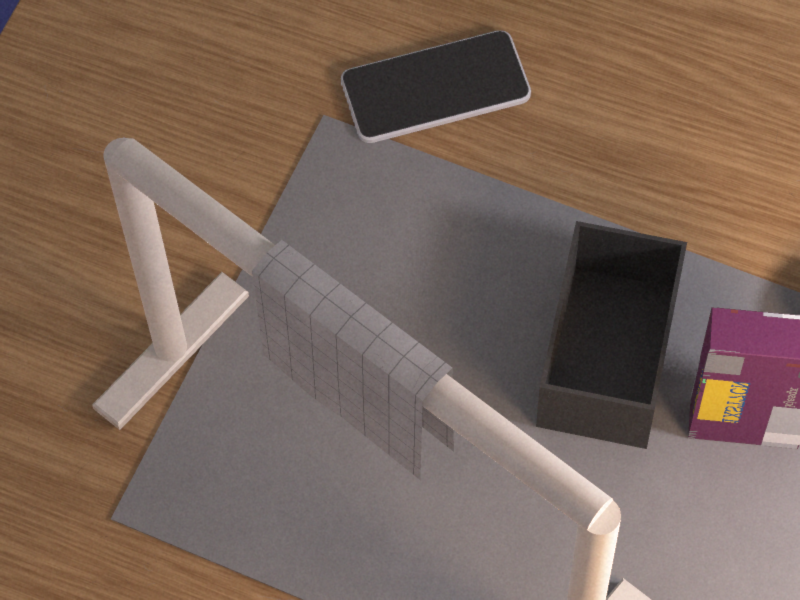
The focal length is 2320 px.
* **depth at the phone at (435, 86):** 6.7 ft.
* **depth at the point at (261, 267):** 5.2 ft.
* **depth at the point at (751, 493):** 6.2 ft.
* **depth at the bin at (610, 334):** 6.4 ft.
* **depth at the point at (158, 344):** 6.2 ft.
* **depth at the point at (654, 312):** 6.4 ft.
